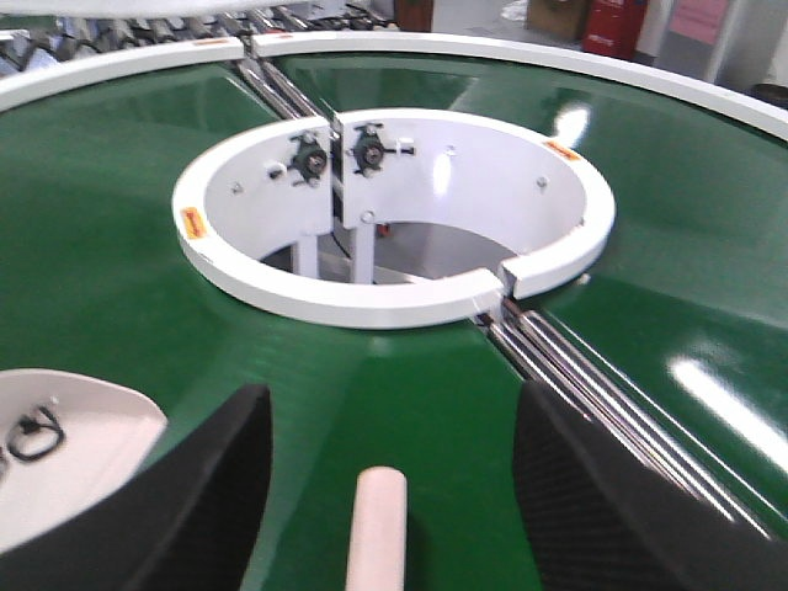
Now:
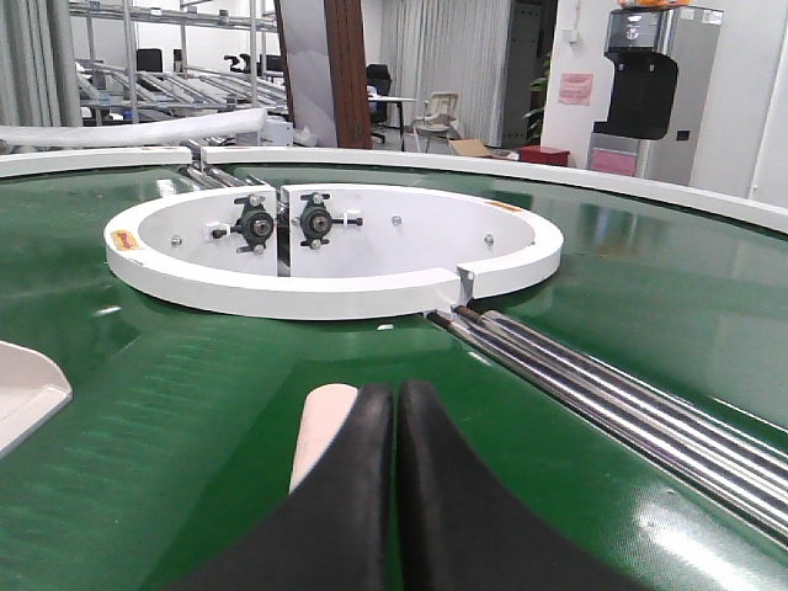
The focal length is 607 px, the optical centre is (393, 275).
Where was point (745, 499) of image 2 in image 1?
hidden
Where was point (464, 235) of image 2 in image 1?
[517, 174]
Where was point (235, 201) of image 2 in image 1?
[291, 139]
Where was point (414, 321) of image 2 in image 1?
[459, 326]
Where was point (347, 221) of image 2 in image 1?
[400, 150]
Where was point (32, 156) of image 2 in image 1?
[89, 65]
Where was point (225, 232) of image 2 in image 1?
[282, 171]
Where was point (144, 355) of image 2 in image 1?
[221, 369]
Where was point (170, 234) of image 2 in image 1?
[231, 182]
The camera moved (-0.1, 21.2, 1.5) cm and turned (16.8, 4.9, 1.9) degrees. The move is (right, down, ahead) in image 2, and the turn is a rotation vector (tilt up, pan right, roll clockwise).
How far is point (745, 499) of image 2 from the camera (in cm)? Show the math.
Match in image 1: hidden, so can't triangulate
Depth ≈ 40.0 cm
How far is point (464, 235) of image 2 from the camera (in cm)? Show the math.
Match in image 1: (517, 174)
Lens distortion: small
Corrected for the turn = (517, 174) rotated by (-16.8, -4.9, -1.9) degrees = (462, 350)
Shift in y = 350 − 235 = 115 px
Pixels from centre = 350 − 275 = 75 px
Depth = (focal length × move down − pixels from centre × move ahead) ÷ shift = (607 × 21.2 − 75 × 1.5) ÷ 115 = (12868.4 − 112.5) ÷ 115 = 12755.9 ÷ 115 = 110.9 cm
